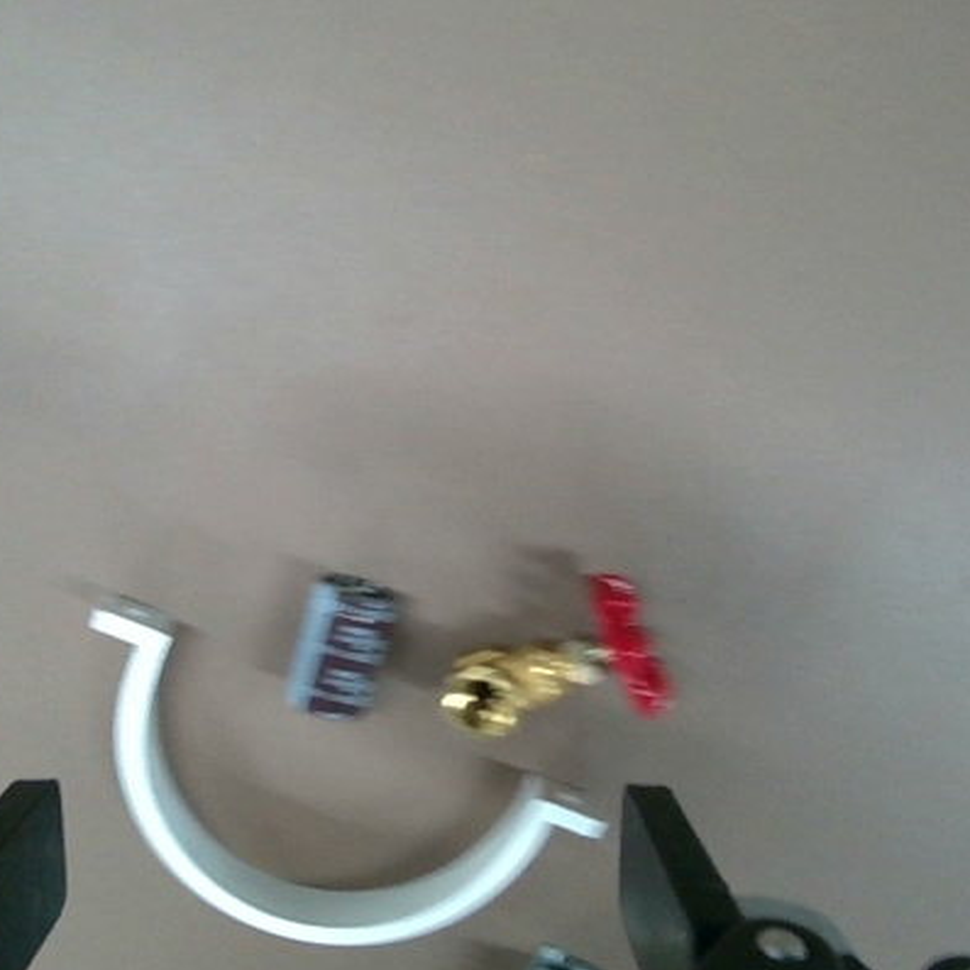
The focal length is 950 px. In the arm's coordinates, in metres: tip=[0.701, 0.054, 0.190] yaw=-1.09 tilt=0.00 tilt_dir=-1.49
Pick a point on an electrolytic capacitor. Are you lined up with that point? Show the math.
Electrolytic capacitor: pixel (340, 643)
Where the gripper would land: (371, 609)
Gap right in the image ≈ -0.010 m
Gap up in the image ≈ -0.011 m
Image right, in the arm's axes = (cos(yaw), sin(yaw)) = (cos(-1.09), sin(-1.09)) = (0.462, -0.887)
Image up, in the arm's axes = (-sin(yaw), cos(yaw)) = (0.887, 0.462)
Move = gap right × image right + gap up × image up = -0.010 × (0.462, -0.887) + (-0.011) × (0.887, 0.462) = (-0.014, 0.004) m
Target = tip + move = (0.701, 0.054) + (-0.014, 0.004) = (0.687, 0.058) m
Distance to move = √((-0.014)² + 0.004²) = 0.015 m
Lined up (within 0.02 m)? 0.015 < 0.02, so yes
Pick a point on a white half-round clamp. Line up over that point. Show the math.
White half-round clamp: pixel (345, 912)
Where the gripper would land: (371, 609)
Gap right in the image ≈ -0.014 m
Gap up in the image ≈ -0.121 m
Image right, in the arm's axes = (cos(yaw), sin(yaw)) = (cos(-1.09), sin(-1.09)) = (0.462, -0.887)
Image up, in the arm's axes = (-sin(yaw), cos(yaw)) = (0.887, 0.462)
Move = gap right × image right + gap up × image up = -0.014 × (0.462, -0.887) + (-0.121) × (0.887, 0.462) = (-0.114, -0.043) m
Target = tip + move = (0.701, 0.054) + (-0.114, -0.043) = (0.587, 0.011) m
Distance to move = √((-0.114)² + (-0.043)²) = 0.122 m
Lined up to begin with (within 0.02 m)? 0.122 ≥ 0.02, so no
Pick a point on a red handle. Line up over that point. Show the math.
Red handle: pixel (631, 646)
Where the gripper would land: (371, 609)
Gap right in the image ≈ 0.088 m
Gap up in the image ≈ -0.011 m
Image right, in the arm's axes = (cos(yaw), sin(yaw)) = (cos(-1.09), sin(-1.09)) = (0.462, -0.887)
Image up, in the arm's axes = (-sin(yaw), cos(yaw)) = (0.887, 0.462)
Move = gap right × image right + gap up × image up = 0.088 × (0.462, -0.887) + (-0.011) × (0.887, 0.462) = (0.031, -0.083) m
Target = tip + move = (0.701, 0.054) + (0.031, -0.083) = (0.732, -0.029) m
Distance to move = √(0.031² + (-0.083)²) = 0.089 m
Lined up to begin with (within 0.02 m)? 0.089 ≥ 0.02, so no
